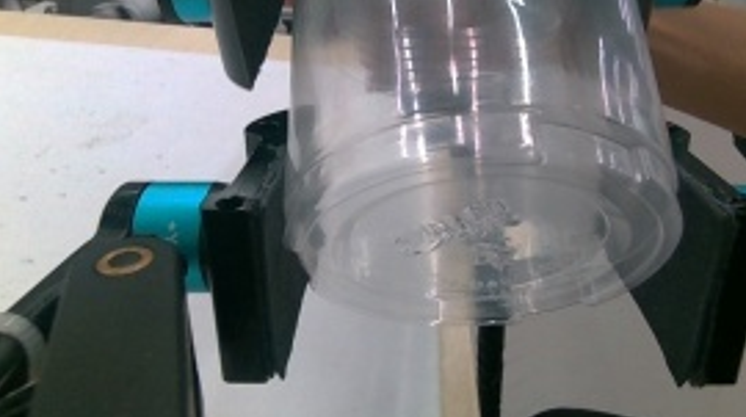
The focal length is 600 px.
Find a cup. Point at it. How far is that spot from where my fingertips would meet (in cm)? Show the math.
Where the fingertips would meet: pixel (461, 183), depth ≈ 11.2 cm
Cup: pixel (471, 95), depth ≈ 7.4 cm
Forward = object depth − fingertip depth = 7.4 − 11.2 = -3.8 cm
Right of the fingertips ≈ -0.2 cm
Down from the fingertips ≈ -1.3 cm
Total distance = √(forward² + right² + down²) = √((-3.8)² + (-0.2)² + (-1.3)²) = 4.0 cm
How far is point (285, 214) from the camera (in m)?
0.09
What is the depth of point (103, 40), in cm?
54.3
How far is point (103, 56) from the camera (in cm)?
49.3
